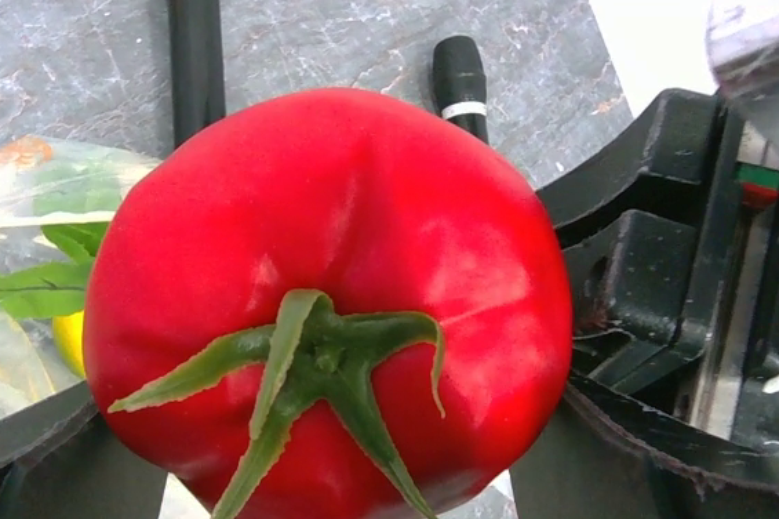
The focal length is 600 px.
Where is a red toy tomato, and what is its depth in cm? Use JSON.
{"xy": [331, 243], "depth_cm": 8.5}
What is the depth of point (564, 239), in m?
0.135
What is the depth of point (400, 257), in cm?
8.4
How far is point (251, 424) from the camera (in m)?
0.078
